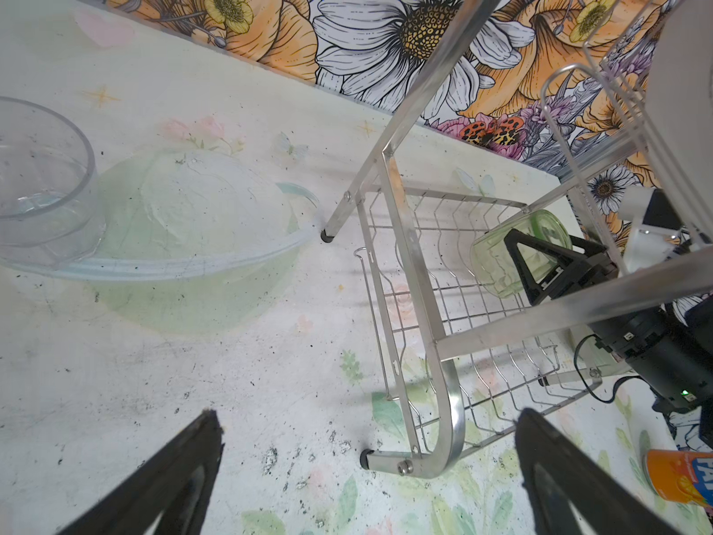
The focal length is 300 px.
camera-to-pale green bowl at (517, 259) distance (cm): 33.1
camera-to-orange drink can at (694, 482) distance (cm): 41.7
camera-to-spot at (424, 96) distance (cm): 20.4
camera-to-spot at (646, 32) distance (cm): 47.0
